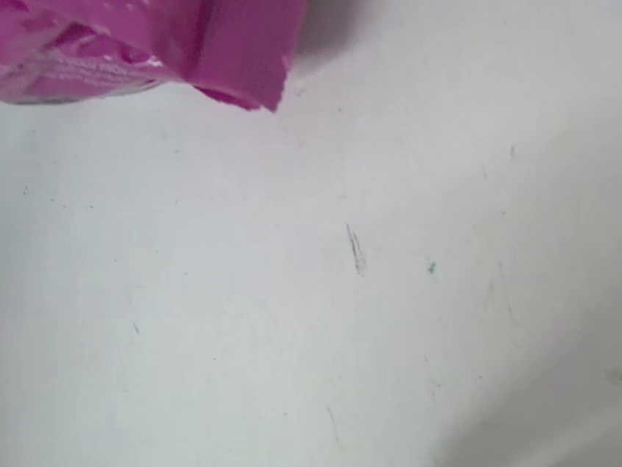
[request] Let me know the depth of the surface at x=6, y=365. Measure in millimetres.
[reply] 211 mm
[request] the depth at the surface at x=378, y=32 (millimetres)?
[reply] 117 mm
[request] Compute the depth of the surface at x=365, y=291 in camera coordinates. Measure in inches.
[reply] 4.4 in
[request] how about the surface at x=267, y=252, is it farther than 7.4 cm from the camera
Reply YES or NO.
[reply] YES
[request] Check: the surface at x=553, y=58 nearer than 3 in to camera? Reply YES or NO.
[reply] NO
